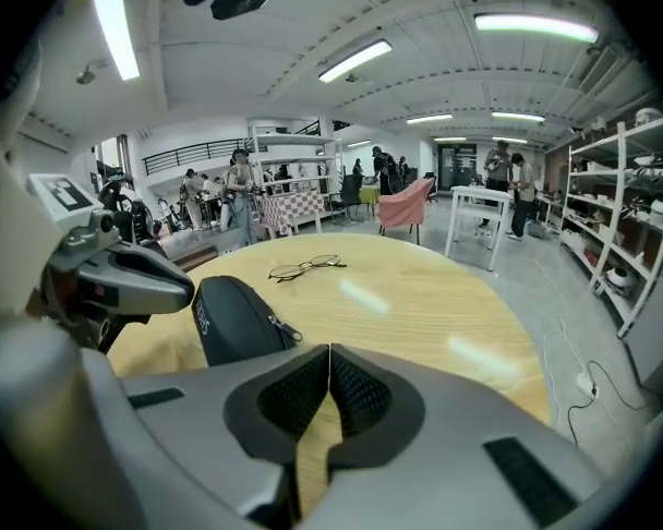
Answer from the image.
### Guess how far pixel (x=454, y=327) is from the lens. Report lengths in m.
Approx. 0.14 m

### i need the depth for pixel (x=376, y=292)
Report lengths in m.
Approx. 0.21 m

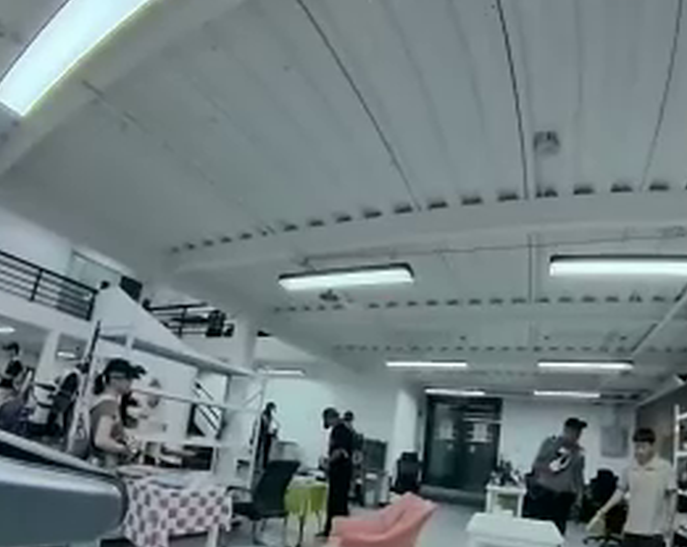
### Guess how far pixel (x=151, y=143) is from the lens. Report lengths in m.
Approx. 2.47 m

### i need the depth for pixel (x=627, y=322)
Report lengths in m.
Approx. 3.72 m

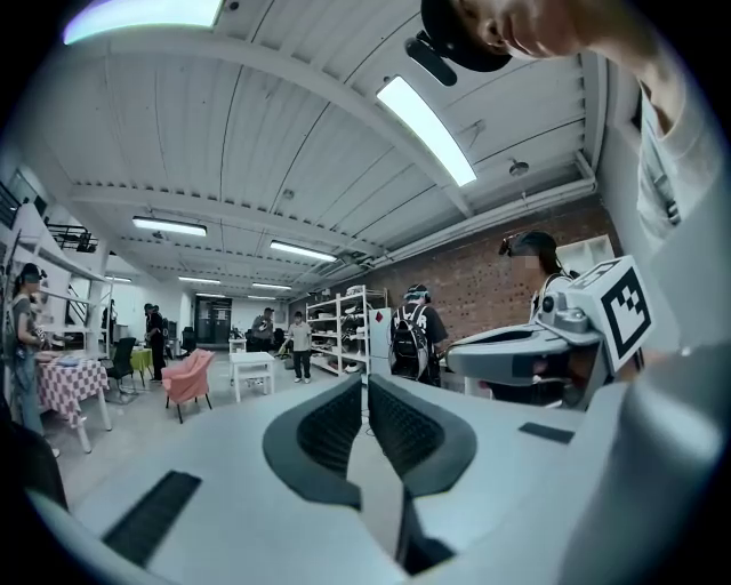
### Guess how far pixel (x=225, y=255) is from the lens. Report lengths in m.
Approx. 3.31 m

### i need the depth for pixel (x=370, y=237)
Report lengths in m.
Approx. 3.23 m

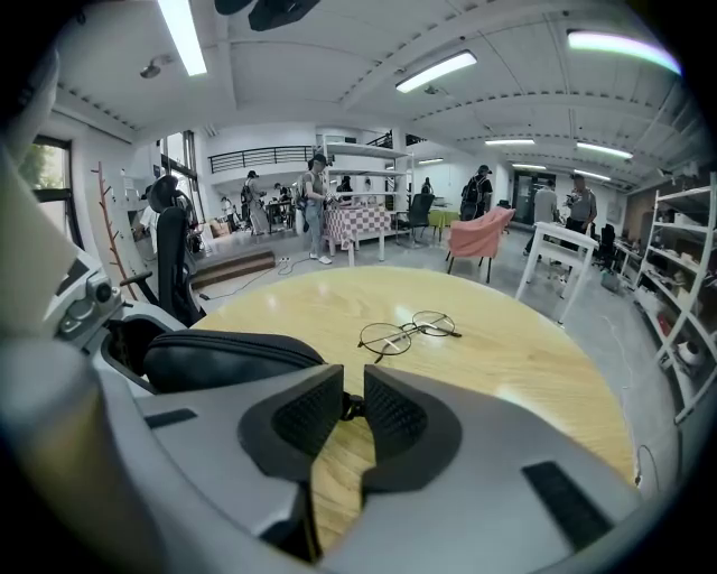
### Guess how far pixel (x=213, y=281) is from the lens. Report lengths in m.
Approx. 2.13 m

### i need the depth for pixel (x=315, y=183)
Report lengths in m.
Approx. 2.13 m

